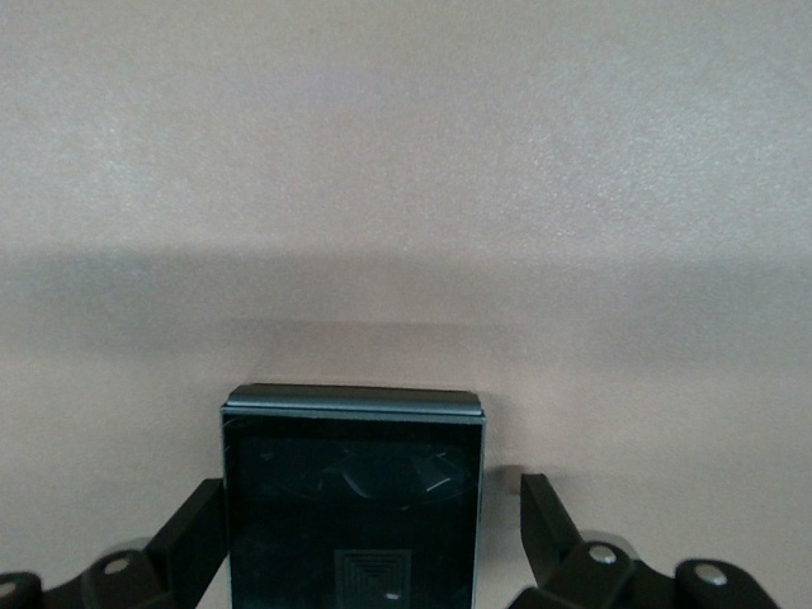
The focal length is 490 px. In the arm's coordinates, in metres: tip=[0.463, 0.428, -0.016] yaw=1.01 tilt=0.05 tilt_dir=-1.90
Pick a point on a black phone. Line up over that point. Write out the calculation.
Black phone: pixel (352, 495)
Spot straight below the gripper: (376, 485)
Offset right in the picture ≈ -0.003 m
Offset up in the picture ≈ 0.012 m (measured in the arm's xy plane; from this camera angle, the point appears below the landing spot)
Picture right, in the arm's axes = (cos(yaw), sin(yaw)) = (cos(1.01), sin(1.01)) = (0.532, 0.847)
Picture up, in the arm's axes = (-sin(yaw), cos(yaw)) = (-0.847, 0.532)
Move = offset right · picture right + offset up · picture up = -0.003 · (0.532, 0.847) + 0.012 · (-0.847, 0.532) = (-0.012, 0.004) m
Goal = tip + move = (0.463, 0.428) + (-0.012, 0.004) = (0.451, 0.432) m
Distance to move = √((-0.012)² + 0.004²) = 0.013 m
Lined up before the move (within 0.02 m)? 0.013 < 0.02, so yes
